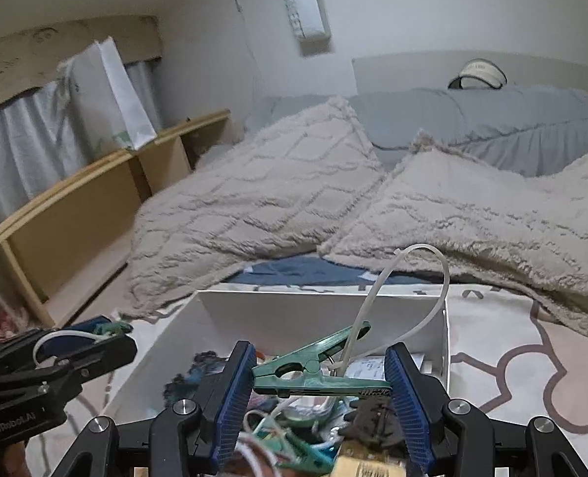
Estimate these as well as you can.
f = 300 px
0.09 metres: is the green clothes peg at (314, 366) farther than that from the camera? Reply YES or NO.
YES
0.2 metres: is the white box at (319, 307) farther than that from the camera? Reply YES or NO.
YES
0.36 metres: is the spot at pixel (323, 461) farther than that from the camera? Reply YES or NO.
NO
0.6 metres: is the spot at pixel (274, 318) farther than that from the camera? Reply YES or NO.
NO
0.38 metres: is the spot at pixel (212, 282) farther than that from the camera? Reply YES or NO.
YES
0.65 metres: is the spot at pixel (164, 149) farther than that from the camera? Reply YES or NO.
YES
